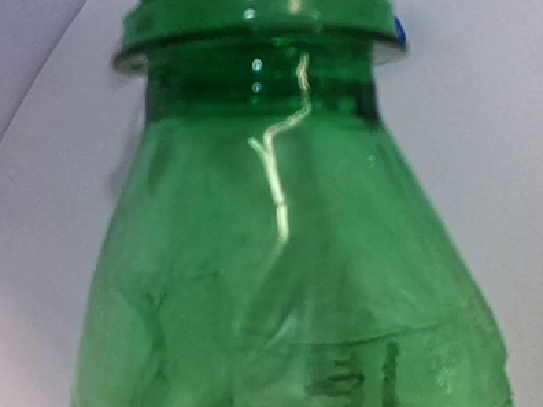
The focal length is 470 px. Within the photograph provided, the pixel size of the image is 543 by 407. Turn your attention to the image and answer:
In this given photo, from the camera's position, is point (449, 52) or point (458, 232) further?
point (449, 52)

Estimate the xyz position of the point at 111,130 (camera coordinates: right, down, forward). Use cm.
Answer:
(-13.1, -6.0, 36.6)

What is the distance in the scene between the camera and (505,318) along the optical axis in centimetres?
16.2

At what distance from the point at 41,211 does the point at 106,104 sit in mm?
109

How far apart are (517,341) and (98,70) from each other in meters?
0.43

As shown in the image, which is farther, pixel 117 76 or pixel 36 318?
pixel 117 76

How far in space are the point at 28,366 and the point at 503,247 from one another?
327 millimetres

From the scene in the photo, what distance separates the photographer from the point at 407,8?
0.837ft

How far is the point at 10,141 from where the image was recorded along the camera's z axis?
49.5 cm

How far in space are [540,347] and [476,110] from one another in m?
0.11

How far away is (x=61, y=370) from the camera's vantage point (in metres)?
0.28

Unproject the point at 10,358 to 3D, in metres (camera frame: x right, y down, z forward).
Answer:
(-0.214, 0.122, 0.325)

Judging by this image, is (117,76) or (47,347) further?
(117,76)

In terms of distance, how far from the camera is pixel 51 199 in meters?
0.38

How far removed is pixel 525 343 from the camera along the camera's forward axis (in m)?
0.15

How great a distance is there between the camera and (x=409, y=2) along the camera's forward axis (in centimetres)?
25.7

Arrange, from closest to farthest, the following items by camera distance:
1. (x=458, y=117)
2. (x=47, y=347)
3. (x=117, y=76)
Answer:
1. (x=458, y=117)
2. (x=47, y=347)
3. (x=117, y=76)

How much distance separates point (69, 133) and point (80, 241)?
133 millimetres

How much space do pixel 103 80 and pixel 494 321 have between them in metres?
0.39

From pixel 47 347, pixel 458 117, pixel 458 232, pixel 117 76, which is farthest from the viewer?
pixel 117 76

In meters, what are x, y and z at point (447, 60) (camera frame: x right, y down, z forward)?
(0.091, -0.076, 0.225)

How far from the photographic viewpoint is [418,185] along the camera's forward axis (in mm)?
207

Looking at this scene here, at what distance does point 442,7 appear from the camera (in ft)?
0.80
